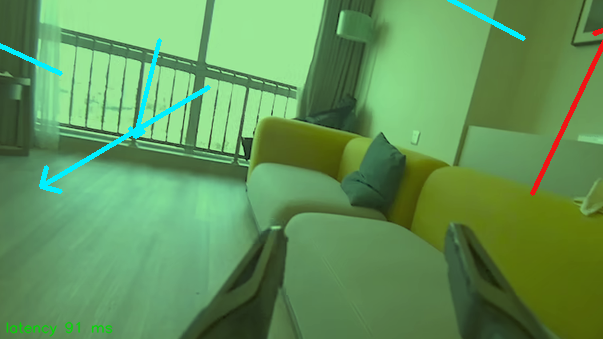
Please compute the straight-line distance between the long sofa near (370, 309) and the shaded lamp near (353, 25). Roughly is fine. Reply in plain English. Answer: I get 9 ft.
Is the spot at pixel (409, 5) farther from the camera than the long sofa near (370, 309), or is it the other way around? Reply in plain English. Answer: The spot at pixel (409, 5), by depth.
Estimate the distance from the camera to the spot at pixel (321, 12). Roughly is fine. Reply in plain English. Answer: Maybe 11 ft.
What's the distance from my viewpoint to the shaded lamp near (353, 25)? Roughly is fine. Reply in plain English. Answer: It's about 11 ft away.
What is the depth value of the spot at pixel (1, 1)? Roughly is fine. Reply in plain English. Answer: About 10 ft.
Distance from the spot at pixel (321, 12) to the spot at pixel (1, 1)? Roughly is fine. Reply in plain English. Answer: The distance is about 7 ft.
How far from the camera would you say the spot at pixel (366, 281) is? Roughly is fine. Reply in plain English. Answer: The camera is 3 ft from the spot at pixel (366, 281).
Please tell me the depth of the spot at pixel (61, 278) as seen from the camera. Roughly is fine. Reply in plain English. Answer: The depth is 5 ft.
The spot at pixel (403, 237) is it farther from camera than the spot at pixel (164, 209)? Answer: No.
